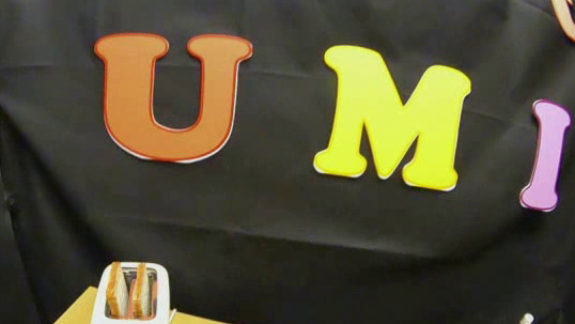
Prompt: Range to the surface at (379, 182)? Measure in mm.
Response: 693mm

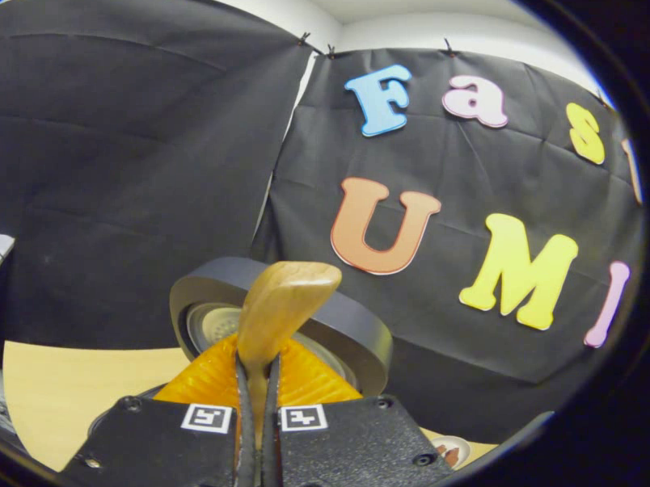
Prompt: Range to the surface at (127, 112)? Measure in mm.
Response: 696mm

